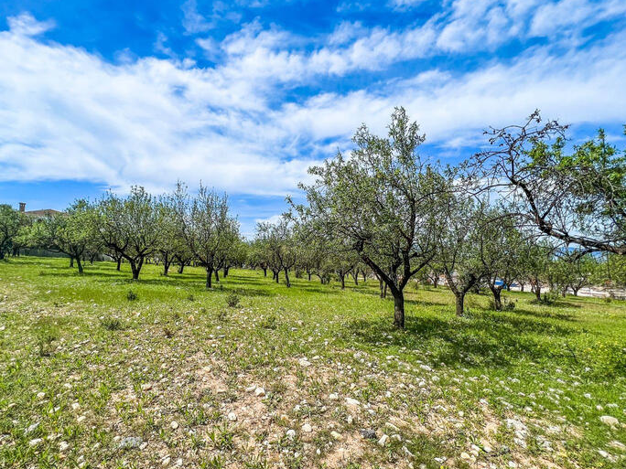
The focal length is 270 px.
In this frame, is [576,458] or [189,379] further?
[189,379]

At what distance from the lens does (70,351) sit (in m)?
10.1

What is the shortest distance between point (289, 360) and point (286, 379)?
1725 millimetres

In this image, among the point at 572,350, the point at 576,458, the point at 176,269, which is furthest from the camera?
the point at 176,269

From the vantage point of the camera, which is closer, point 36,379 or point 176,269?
point 36,379

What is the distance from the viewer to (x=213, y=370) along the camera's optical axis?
9.48 m

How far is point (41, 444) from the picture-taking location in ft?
17.5

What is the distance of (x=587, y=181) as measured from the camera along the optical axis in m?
8.51

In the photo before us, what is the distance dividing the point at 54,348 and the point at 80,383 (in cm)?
423

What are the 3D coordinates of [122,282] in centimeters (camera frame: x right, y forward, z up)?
(-2486, 3263, -625)

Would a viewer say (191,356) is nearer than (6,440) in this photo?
No

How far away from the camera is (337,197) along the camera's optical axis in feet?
50.7

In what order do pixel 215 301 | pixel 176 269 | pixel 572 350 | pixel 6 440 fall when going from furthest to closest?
pixel 176 269, pixel 215 301, pixel 572 350, pixel 6 440

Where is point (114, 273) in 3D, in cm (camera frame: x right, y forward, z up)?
(-3517, 4440, -706)

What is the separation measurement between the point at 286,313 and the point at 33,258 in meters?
90.7

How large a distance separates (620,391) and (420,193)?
10485 mm

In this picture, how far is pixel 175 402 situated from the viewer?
288 inches

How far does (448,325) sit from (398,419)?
13.7m

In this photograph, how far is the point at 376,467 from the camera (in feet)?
18.4

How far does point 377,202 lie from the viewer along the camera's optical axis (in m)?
15.2

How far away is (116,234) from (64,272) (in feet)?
41.3

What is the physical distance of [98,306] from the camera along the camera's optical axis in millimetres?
18276

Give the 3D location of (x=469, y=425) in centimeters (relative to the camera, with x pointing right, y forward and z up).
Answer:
(411, 734, -511)
